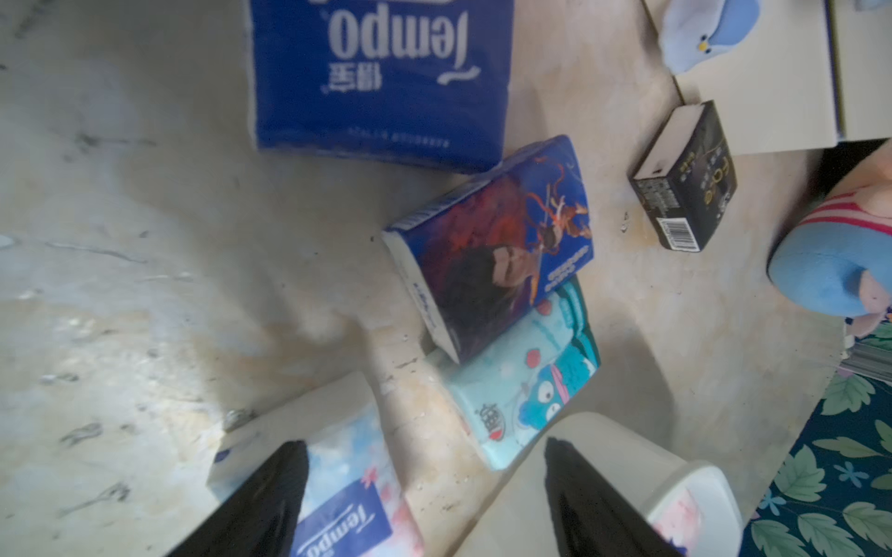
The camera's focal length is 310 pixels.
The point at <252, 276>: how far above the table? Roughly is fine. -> approx. 0 inches
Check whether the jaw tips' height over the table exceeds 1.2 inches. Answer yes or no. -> yes
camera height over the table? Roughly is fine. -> approx. 5 inches
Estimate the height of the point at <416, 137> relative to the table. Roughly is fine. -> approx. 1 inch
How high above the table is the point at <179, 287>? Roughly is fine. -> approx. 0 inches
